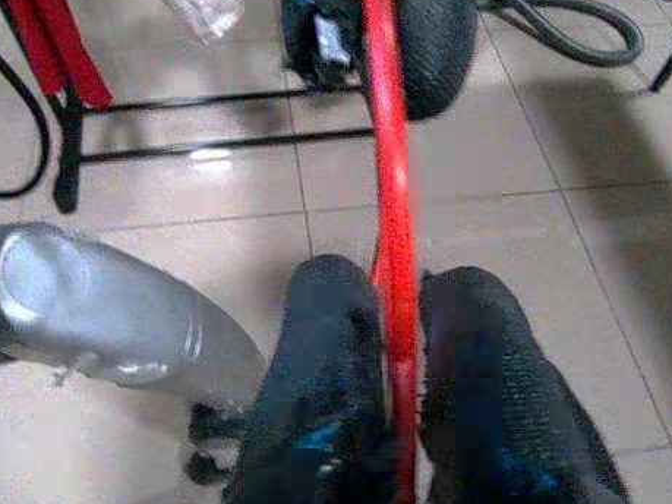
**Of the two, the point at x=397, y=434 and the point at x=666, y=353, which is closest to the camera?**
the point at x=397, y=434

**What depth would a depth sensor at the camera report for the point at x=378, y=412?**
roughly 6.7 cm

**Tell me how far into the scene the point at x=538, y=134 sits, measured from the camera.**
roughly 128.4 cm

**What distance separates the point at x=163, y=440 from the camera?**
roughly 89.8 cm

**From this vantage point, how far off is the point at x=170, y=280?**
roughly 49.8 cm

**What is the Euclidean distance between the point at x=538, y=134 and the point at x=299, y=286?**
roughly 130.6 cm

**Along the viewing direction, how far away is the point at x=299, y=286?**
roughly 8.6 cm

